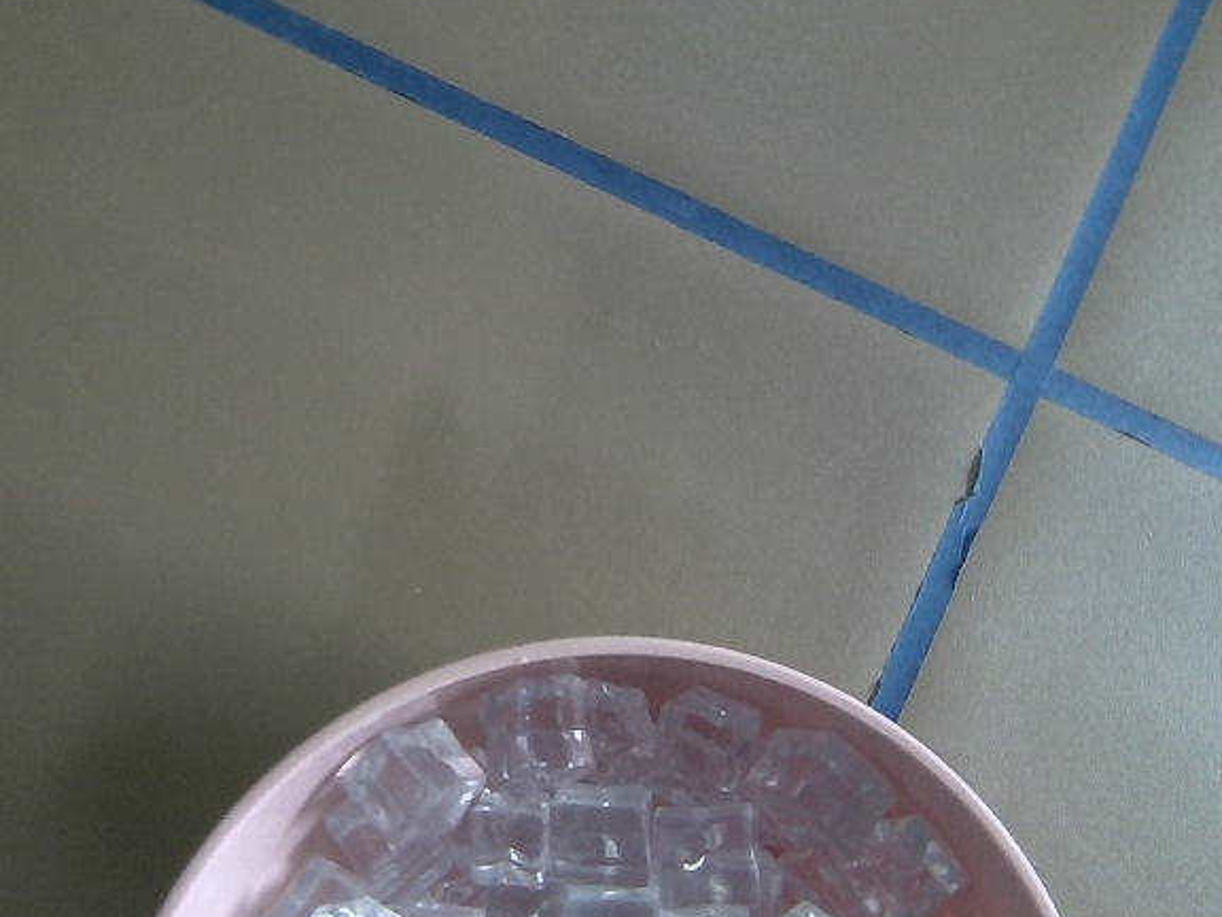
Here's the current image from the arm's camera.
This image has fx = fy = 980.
Which way do you tap the ice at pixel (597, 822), left or right in this view, to close the gap between it and the blue tape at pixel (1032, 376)?
right
Would a robot that believes the ice is further left than the blue tape in this view be mistaken?
no
